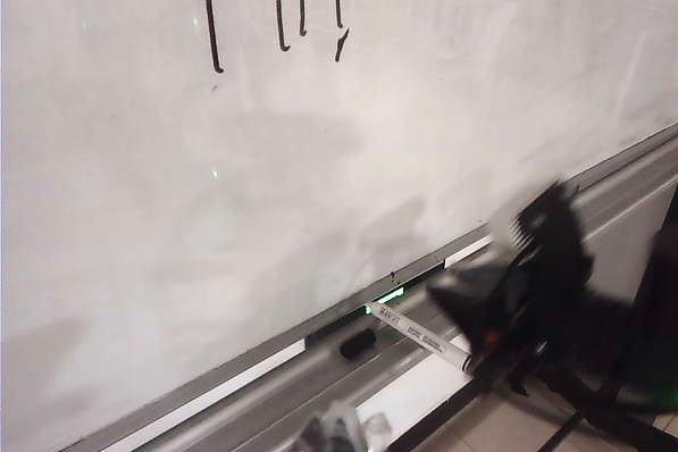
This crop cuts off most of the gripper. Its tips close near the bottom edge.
Query: Tell me the along-axis distance from the gripper's tips to the whiteboard @ x=342, y=204.
Result: Around 300 mm.
Query: How far the fingers are from the tray @ x=228, y=413?
Result: Around 349 mm.
